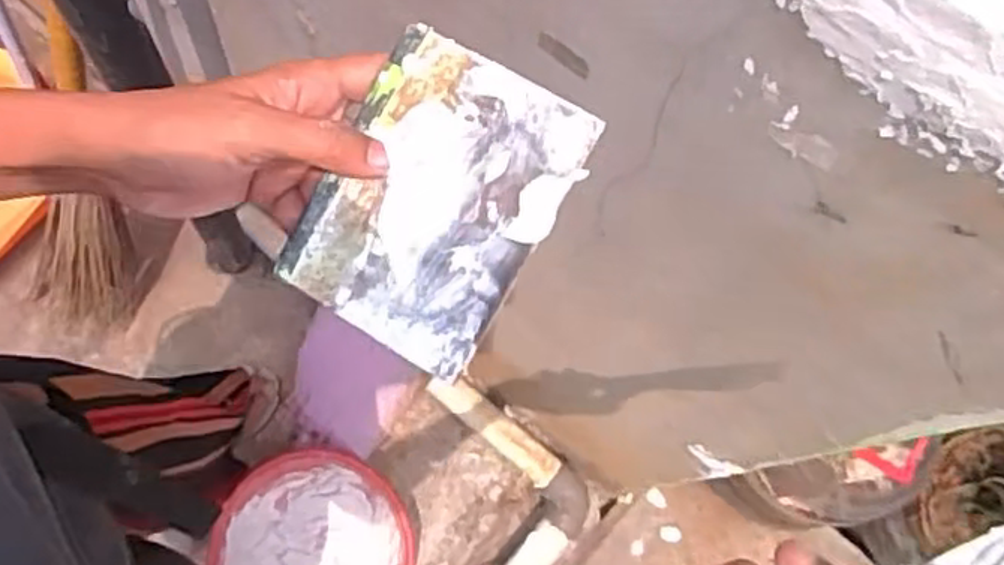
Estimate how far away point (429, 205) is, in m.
0.371
